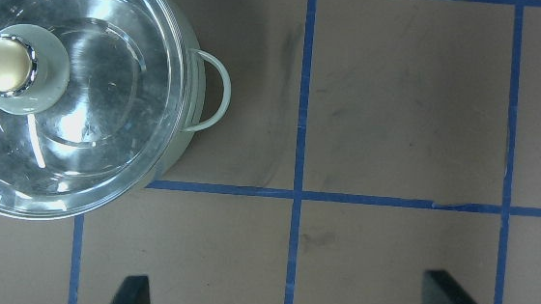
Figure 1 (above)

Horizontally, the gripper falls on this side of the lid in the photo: right
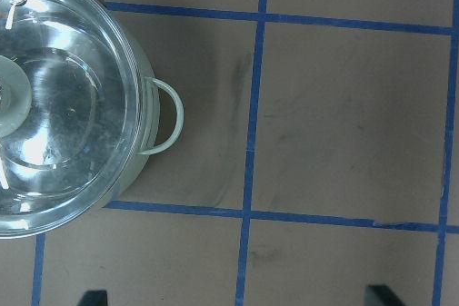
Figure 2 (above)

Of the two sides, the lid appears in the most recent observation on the left.
